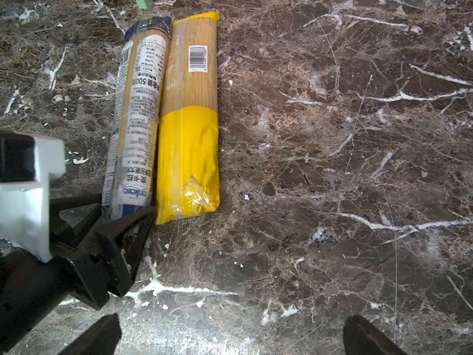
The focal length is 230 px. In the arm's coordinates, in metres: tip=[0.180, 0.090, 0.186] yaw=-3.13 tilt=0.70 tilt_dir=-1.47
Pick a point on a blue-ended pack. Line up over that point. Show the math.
Blue-ended pack: pixel (137, 105)
Going straight down, the gripper lands at: (239, 280)
Offset right in the image ≈ -0.116 m
Offset up in the image ≈ 0.187 m
Image right, in the arm's axes = (cos(yaw), sin(yaw)) = (cos(-3.13), sin(-3.13)) = (-1.000, -0.012)
Image up, in the arm's axes = (-sin(yaw), cos(yaw)) = (0.012, -1.000)
Move = offset right * image right + offset up * image up = -0.116 * (-1.000, -0.012) + 0.187 * (0.012, -1.000) = (0.118, -0.186) m
Target = tip + move = (0.180, 0.090) + (0.118, -0.186) = (0.298, -0.096) m
Distance to move = sqrt(0.118^2 + (-0.186)^2) = 0.220 m
Lined up before the move (within 0.02 m)? 0.220 >= 0.02, so no
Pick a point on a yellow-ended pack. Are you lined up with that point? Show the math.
Yellow-ended pack: pixel (190, 129)
Going straight down, the gripper lands at: (239, 280)
Offset right in the image ≈ -0.056 m
Offset up in the image ≈ 0.165 m
Image right, in the arm's axes = (cos(yaw), sin(yaw)) = (cos(-3.13), sin(-3.13)) = (-1.000, -0.012)
Image up, in the arm's axes = (-sin(yaw), cos(yaw)) = (0.012, -1.000)
Move = offset right * image right + offset up * image up = -0.056 * (-1.000, -0.012) + 0.165 * (0.012, -1.000) = (0.058, -0.164) m
Target = tip + move = (0.180, 0.090) + (0.058, -0.164) = (0.238, -0.074) m
Distance to move = sqrt(0.058^2 + (-0.164)^2) = 0.174 m
Lined up (within 0.02 m)? 0.174 >= 0.02, so no
